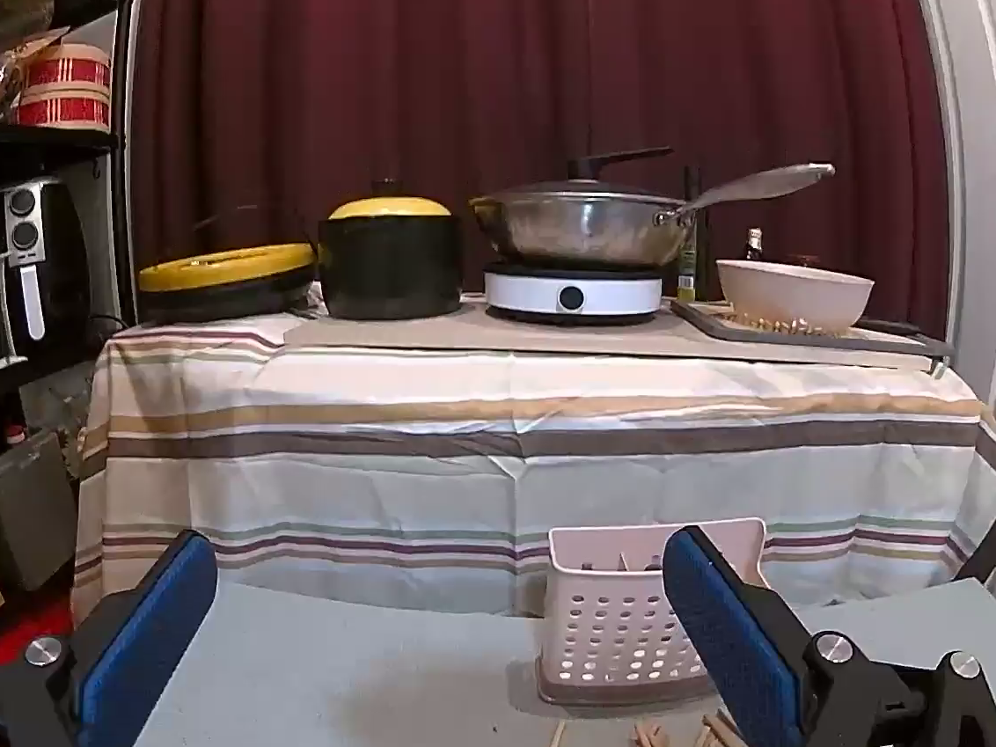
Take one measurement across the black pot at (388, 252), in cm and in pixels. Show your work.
Actual size ≈ 20.6 cm
Edges: (319, 257), (460, 257)
Apparent size = 460 - 319 = 141 px
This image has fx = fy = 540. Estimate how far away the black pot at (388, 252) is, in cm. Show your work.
Depth = focal length · actual size / apparent size = 540 · 20.6 / 141 = 78.9 cm
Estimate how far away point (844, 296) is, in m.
0.532
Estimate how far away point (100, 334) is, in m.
0.924
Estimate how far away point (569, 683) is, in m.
0.395
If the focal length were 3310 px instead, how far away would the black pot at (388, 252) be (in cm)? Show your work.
Depth = focal length · actual size / apparent size = 3310 · 20.6 / 141 = 483.6 cm
